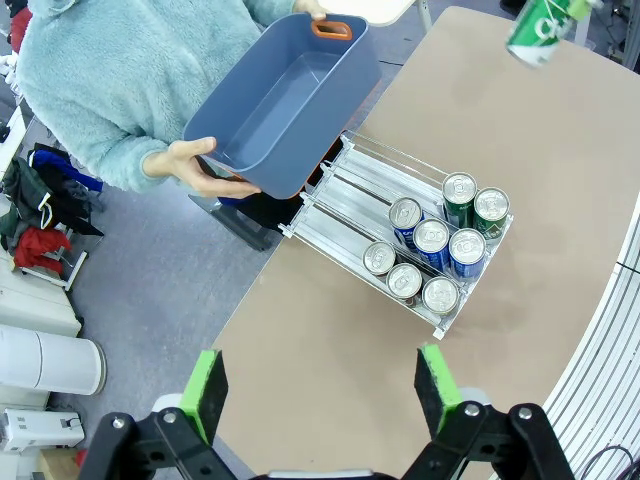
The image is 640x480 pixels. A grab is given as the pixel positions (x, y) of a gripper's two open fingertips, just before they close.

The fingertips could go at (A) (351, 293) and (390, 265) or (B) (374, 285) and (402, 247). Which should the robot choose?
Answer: B

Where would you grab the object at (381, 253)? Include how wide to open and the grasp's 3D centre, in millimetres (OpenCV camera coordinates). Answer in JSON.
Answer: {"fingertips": [[379, 288], [407, 259]], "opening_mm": 62, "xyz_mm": [111, 47, 542]}

